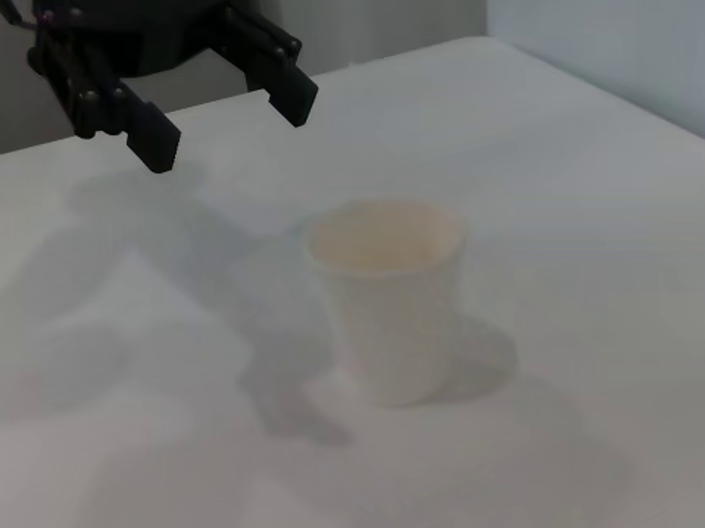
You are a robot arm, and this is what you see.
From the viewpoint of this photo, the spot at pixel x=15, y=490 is 0.405 m away.
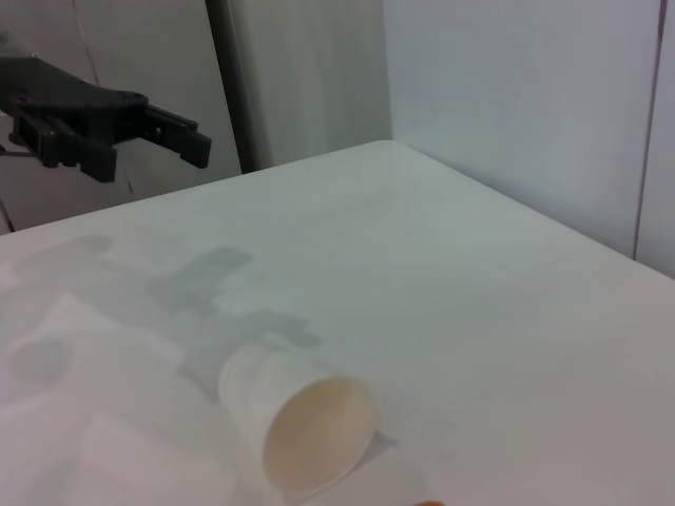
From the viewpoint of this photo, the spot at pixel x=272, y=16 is 1.574 m away.
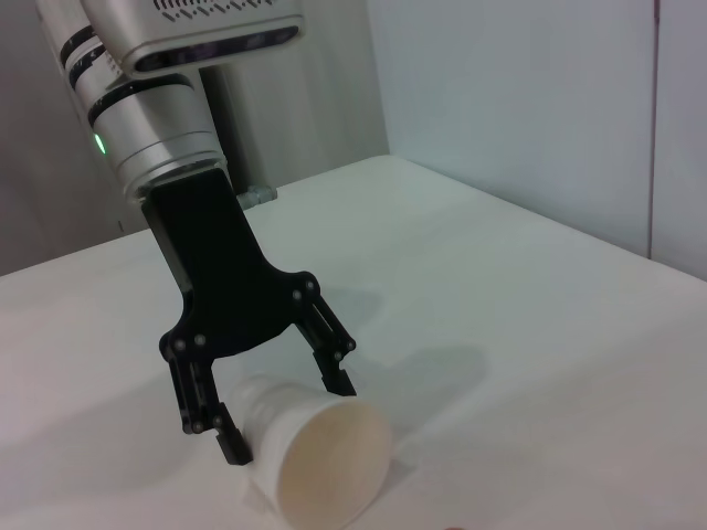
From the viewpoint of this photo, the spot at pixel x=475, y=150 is 0.721 m away.
